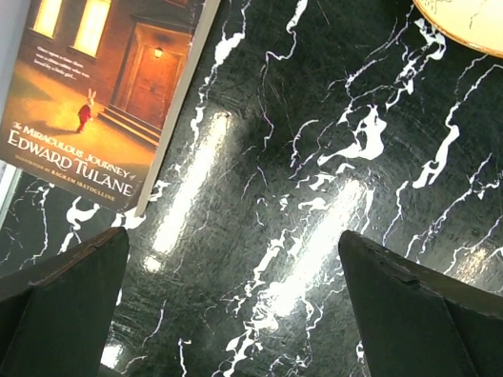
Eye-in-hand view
Along the tool axis, the tan plate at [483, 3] sits beyond the tool tip by 17 cm.
The side-to-side move that centers the gripper on the tan plate is 16 cm to the right.
